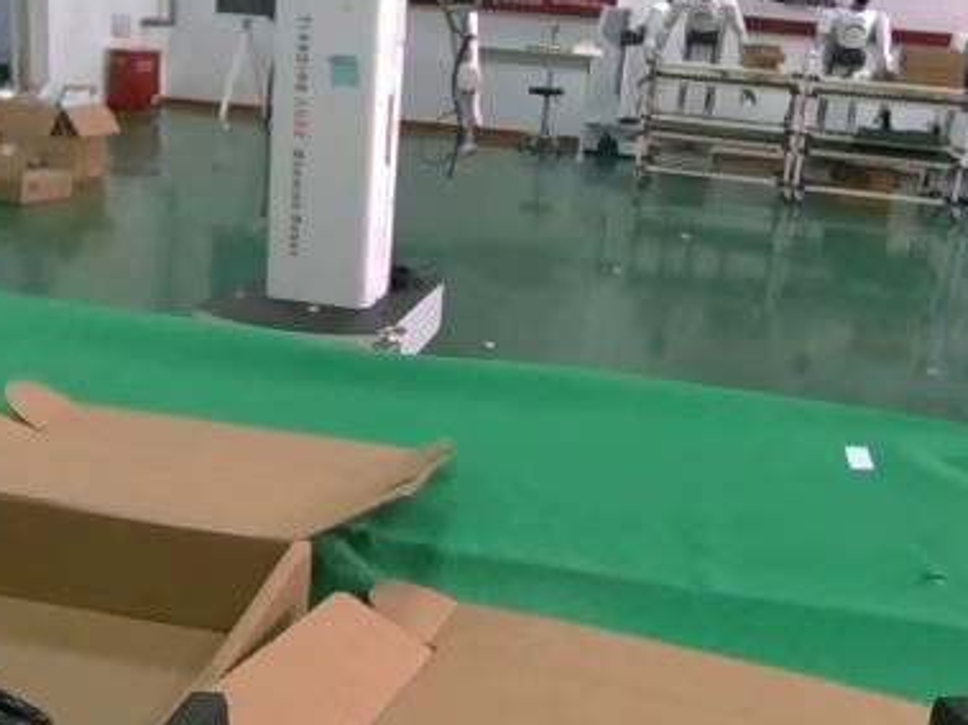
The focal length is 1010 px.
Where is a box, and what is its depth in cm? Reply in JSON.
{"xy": [925, 67], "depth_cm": 579.8}
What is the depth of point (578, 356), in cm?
330.7
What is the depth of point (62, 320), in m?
0.844
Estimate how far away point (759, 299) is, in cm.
406.5
